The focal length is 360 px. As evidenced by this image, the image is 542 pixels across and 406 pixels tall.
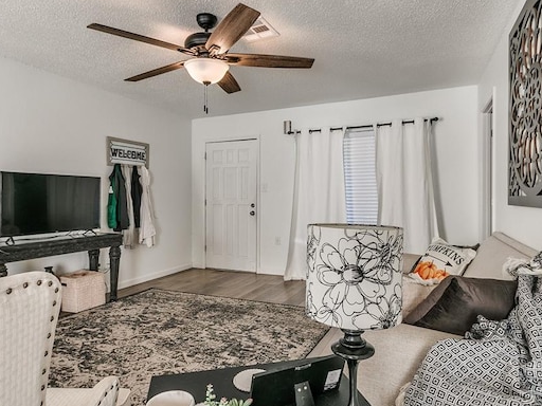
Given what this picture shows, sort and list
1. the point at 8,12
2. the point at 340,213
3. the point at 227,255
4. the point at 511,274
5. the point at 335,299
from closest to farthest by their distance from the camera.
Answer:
the point at 335,299 → the point at 511,274 → the point at 8,12 → the point at 340,213 → the point at 227,255

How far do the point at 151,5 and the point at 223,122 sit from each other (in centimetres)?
326

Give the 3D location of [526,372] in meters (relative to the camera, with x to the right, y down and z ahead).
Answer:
(0.74, 0.49, 1.03)

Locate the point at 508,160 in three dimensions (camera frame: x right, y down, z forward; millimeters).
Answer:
(1559, -282, 2295)

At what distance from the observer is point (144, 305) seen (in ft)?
12.3

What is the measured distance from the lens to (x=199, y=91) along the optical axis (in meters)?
4.27

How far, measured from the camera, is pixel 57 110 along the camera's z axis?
375 cm

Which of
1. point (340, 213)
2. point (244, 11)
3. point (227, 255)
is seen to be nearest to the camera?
point (244, 11)

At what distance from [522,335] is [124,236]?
428 centimetres

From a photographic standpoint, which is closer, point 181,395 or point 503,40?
point 181,395

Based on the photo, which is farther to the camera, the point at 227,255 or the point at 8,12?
the point at 227,255

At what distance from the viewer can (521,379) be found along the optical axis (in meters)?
1.04

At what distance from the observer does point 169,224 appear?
5.32 m

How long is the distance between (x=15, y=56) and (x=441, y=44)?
3.73m

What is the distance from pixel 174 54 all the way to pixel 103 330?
2.44m

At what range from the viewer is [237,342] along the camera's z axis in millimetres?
2797

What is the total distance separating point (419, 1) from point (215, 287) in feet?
12.1

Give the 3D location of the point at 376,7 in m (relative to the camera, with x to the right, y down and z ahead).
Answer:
(0.70, -1.30, 2.32)

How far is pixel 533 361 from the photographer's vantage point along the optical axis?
102cm

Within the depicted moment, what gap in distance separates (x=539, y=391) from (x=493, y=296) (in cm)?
40

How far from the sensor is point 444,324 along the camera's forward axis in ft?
4.56

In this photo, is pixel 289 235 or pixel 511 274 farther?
pixel 289 235

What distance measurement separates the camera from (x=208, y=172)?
572cm
